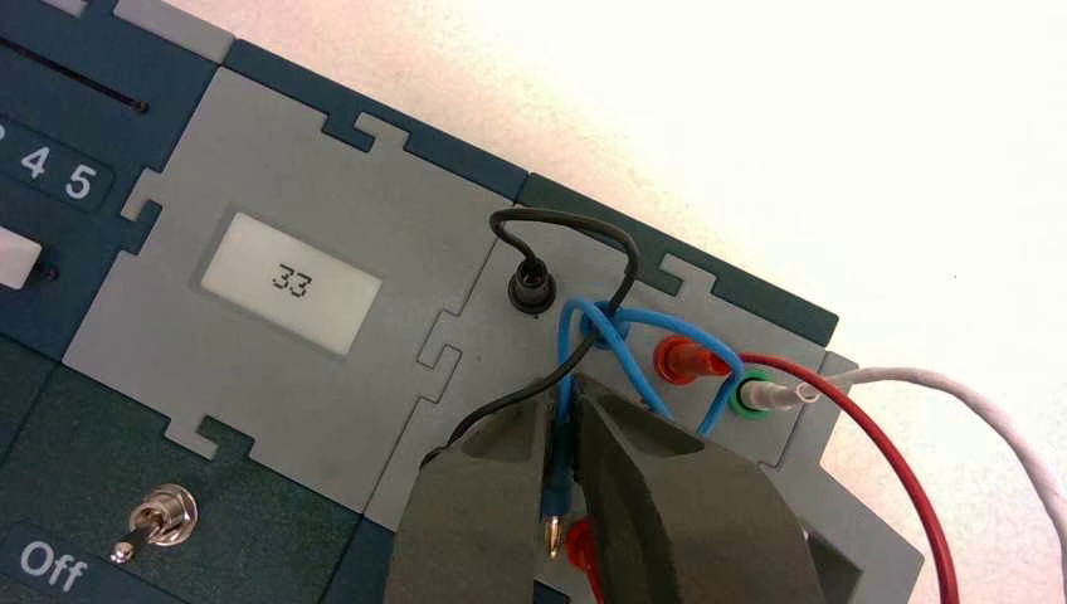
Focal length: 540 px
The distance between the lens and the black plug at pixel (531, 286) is 14 centimeters.
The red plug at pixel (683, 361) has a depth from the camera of 15 centimeters.
